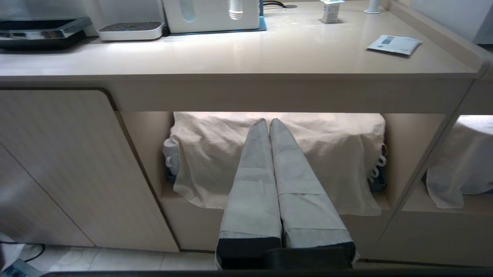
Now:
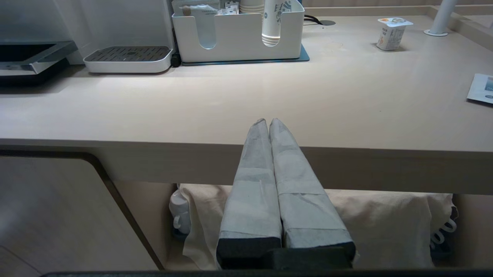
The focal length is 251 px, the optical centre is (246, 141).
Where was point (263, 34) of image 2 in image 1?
[230, 11]
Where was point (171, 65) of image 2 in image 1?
[162, 35]
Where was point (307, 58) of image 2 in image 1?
[265, 28]
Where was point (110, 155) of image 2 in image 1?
[119, 91]
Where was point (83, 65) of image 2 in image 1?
[96, 36]
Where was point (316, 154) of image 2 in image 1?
[253, 79]
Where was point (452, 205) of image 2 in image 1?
[382, 144]
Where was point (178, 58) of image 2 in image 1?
[168, 29]
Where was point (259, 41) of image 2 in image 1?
[228, 16]
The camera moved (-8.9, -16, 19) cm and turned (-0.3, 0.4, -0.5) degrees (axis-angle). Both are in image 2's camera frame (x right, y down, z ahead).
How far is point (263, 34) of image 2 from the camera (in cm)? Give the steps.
Same point in image 1: (230, 11)
Lens distortion: small
Without the rotation = (230, 11) rotated by (0.3, -0.4, 0.5) degrees = (229, 9)
Shift in x = 229 − 263 = -34 px
Pixels from centre = 229 − 246 = -17 px
Depth = (focal length × move right − pixels from centre × move ahead) / shift = (251 × (-8.9) − (-17) × 19) / (-34) = (-2233.9 − (-323)) / (-34) = -1910.9 / (-34) = 56.2 cm
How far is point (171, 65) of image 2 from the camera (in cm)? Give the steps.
Same point in image 1: (162, 35)
Lens distortion: small
Without the rotation = (162, 35) rotated by (0.3, -0.4, 0.5) degrees = (161, 32)
Shift in y = 32 − 65 = -33 px
Pixels from centre = 32 − 141 = -109 px
Depth = (focal length × move down − pixels from centre × move ahead) / shift = (251 × (-16) − (-109) × 19) / (-33) = (-4016 − (-2071)) / (-33) = -1945 / (-33) = 58.9 cm
